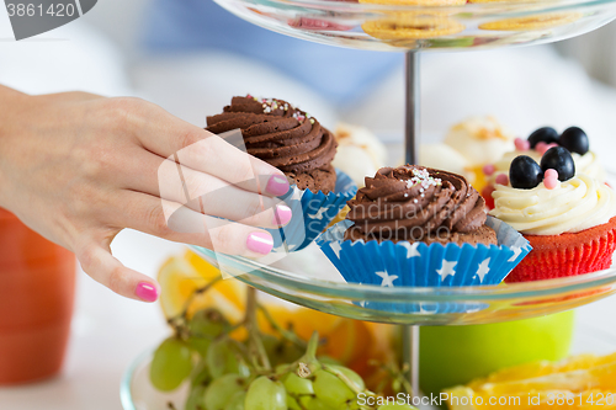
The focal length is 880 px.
the blue cupcake liner with white stars near column 425, row 264 range from camera:
30.9 cm
estimated depth of the swirled chocolate frosting near column 419, row 208:
31.2 cm
the green grape near column 170, row 365 depth estimate:
38.8 cm
d(the swirled chocolate frosting near column 419, row 208, the silver center pole of stand near column 413, row 158):
7.4 cm
depth of the silver center pole of stand near column 413, row 158:
38.2 cm
line length the chocolate frosted cupcake near column 420, row 234 to point column 327, row 328:
11.8 cm
estimated 3D distance, the blue cupcake liner with white stars near column 425, row 264 to the green grape near column 170, row 365:
13.8 cm
